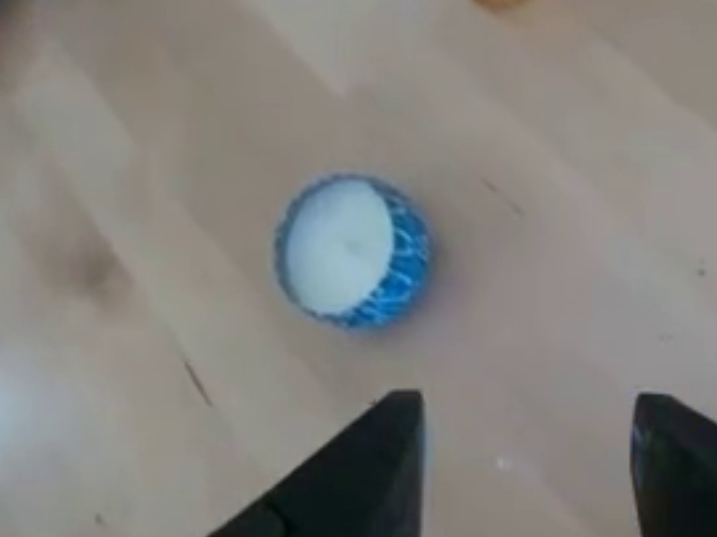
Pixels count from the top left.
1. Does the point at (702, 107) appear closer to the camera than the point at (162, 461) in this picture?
Yep.
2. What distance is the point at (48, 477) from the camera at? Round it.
46 centimeters.
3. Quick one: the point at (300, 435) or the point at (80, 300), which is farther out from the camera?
The point at (80, 300).
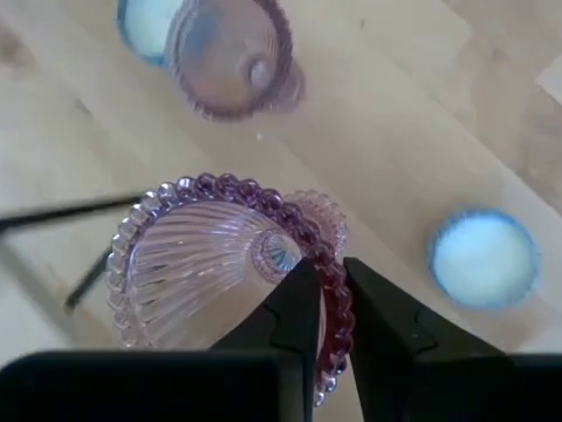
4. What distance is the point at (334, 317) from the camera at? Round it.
9 centimeters.
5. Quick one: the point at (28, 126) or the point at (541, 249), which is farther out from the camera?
The point at (28, 126).
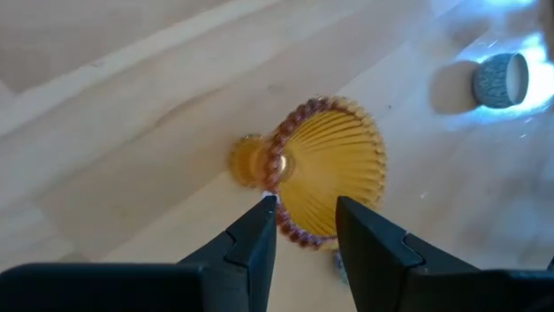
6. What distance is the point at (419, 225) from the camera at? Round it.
30 centimeters.
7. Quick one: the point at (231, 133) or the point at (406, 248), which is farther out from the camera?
The point at (231, 133).
